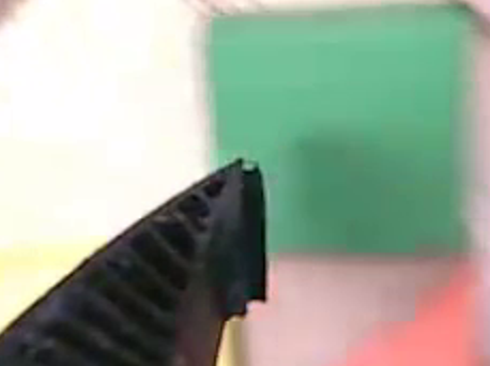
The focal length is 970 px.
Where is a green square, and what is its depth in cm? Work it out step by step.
Location: (341, 129)
Opposite edges: (211, 125), (465, 130)
Size in the image = sqrt((465 - 211)^2 + (130 - 125)^2) = 254 px
Actual size: about 3.6 cm
Distance = focal length * actual size / size in the image = 970 * 3.6 / 254 = 13.7 cm
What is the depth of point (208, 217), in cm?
11.5
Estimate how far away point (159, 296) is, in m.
0.10
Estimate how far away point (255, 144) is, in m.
0.14
